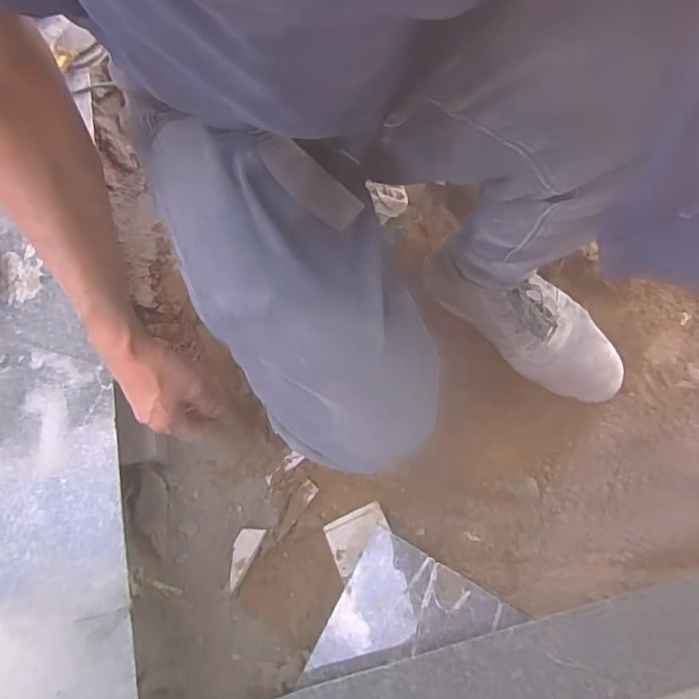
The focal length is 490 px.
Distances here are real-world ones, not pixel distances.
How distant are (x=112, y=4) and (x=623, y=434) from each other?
24.67 inches

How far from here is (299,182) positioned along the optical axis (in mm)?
356

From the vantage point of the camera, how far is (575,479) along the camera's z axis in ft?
1.92

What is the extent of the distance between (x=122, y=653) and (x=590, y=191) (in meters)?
0.57

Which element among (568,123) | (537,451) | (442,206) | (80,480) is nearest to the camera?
(568,123)

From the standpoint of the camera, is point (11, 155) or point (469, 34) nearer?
point (469, 34)

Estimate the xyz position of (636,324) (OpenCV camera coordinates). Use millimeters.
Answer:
(379, -35, 640)

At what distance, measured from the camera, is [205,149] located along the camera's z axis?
377 mm

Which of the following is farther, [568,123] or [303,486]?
[303,486]

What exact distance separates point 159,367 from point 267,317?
15.5 cm

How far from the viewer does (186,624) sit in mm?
594

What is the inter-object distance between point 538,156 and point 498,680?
1.543 feet

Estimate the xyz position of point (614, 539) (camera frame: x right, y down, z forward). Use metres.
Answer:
(0.309, 0.220, 0.574)

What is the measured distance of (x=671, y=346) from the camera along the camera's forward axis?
2.065ft

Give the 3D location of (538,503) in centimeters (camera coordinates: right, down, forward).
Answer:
(22.4, 18.2, 58.7)

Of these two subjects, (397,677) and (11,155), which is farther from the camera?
(397,677)

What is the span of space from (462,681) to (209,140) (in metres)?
0.53

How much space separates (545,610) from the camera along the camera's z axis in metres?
0.56

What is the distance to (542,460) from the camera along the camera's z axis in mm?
602

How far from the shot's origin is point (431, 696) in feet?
1.54

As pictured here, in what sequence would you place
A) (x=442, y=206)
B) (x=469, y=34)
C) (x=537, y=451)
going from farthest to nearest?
(x=442, y=206), (x=537, y=451), (x=469, y=34)

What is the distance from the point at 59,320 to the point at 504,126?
0.59 m

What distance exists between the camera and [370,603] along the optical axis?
21.75 inches
